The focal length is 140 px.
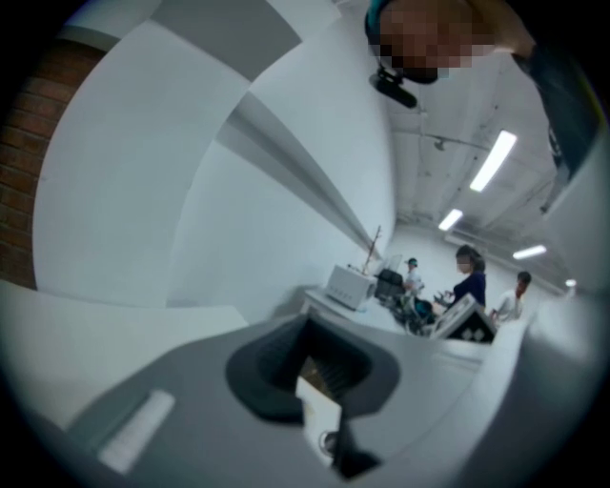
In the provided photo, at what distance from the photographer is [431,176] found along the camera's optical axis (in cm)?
219.5

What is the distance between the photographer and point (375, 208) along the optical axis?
5.495 ft

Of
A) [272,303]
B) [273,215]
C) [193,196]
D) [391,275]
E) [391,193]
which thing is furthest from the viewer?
[391,193]

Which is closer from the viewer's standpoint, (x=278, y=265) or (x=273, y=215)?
(x=273, y=215)

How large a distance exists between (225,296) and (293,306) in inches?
25.57

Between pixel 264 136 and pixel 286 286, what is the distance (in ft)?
2.977

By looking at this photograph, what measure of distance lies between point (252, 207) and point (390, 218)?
131.44 inches

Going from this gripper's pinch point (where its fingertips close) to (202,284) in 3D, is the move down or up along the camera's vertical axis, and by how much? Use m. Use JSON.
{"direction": "down", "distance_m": 0.120}

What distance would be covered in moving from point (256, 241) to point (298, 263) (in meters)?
0.416

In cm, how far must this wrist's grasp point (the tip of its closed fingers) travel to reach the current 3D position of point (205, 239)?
56.4

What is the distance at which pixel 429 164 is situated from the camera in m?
1.959

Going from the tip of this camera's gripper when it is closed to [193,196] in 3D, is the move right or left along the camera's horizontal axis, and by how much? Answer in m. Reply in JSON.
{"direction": "left", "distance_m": 0.402}

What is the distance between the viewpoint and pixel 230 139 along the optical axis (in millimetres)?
442

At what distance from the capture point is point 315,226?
1046mm

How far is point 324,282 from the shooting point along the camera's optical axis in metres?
1.491

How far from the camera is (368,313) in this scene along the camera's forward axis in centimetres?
94.4

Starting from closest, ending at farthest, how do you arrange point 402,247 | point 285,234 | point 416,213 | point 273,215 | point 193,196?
point 193,196, point 273,215, point 285,234, point 416,213, point 402,247

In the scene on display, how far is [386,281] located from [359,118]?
71.27 inches

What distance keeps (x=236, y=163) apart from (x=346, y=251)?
1500 millimetres

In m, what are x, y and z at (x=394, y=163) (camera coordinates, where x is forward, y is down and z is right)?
(2.023, -1.382, 1.510)

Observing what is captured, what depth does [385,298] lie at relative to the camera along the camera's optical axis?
1332 millimetres

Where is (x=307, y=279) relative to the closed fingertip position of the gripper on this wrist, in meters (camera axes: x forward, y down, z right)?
(1.085, 0.245, 0.011)

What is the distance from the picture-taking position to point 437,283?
11.212 feet

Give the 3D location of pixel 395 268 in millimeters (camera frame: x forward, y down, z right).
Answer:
(3644, 670, 2536)

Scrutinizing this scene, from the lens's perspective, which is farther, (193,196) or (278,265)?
(278,265)

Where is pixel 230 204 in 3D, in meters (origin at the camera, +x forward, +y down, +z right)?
(0.539, -0.165, -0.307)

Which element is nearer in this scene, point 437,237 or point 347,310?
point 347,310
